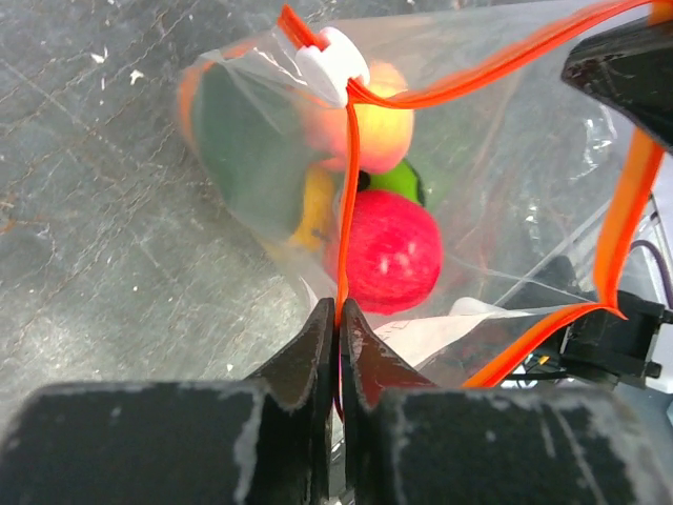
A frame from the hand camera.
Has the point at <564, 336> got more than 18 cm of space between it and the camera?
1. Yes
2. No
1

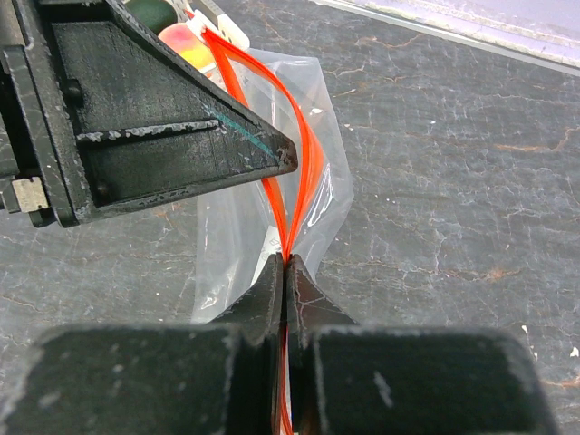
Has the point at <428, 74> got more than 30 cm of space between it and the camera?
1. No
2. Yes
2

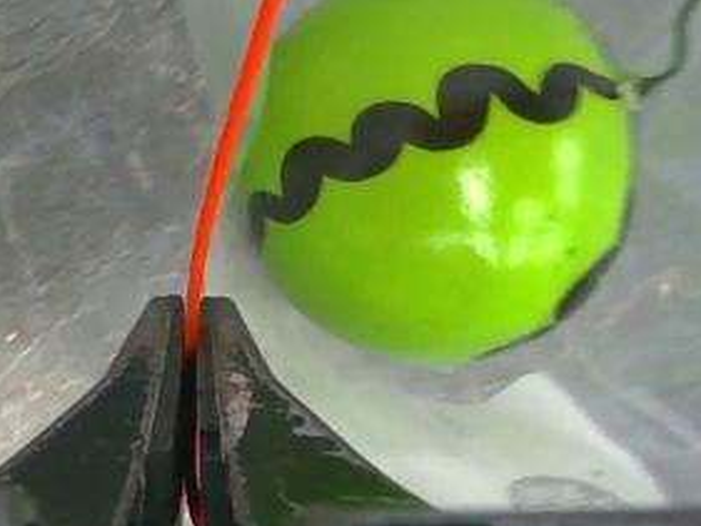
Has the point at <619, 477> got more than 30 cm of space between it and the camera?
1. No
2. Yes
2

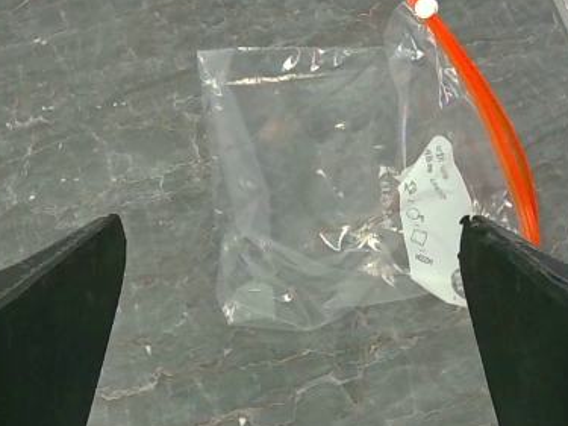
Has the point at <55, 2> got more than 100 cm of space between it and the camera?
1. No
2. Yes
1

